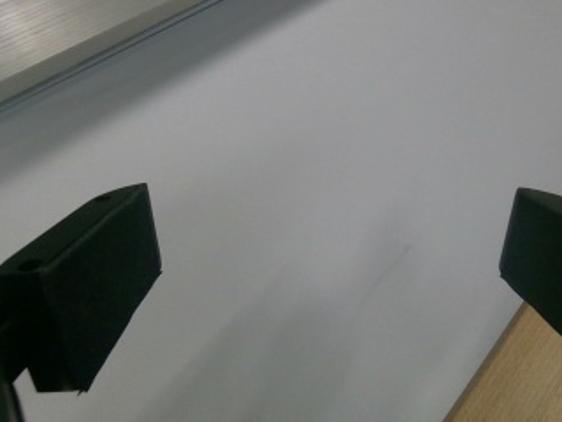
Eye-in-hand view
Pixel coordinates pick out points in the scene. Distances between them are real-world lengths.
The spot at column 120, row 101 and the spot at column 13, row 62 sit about 54 mm from each other.
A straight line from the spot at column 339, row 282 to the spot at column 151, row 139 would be 113 mm long.
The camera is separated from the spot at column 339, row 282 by 145 mm.
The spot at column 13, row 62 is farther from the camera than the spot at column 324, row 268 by 51 mm.
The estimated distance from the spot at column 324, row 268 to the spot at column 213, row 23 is 175 mm.
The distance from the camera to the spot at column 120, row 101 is 202 mm.
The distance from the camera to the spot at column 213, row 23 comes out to 238 mm.
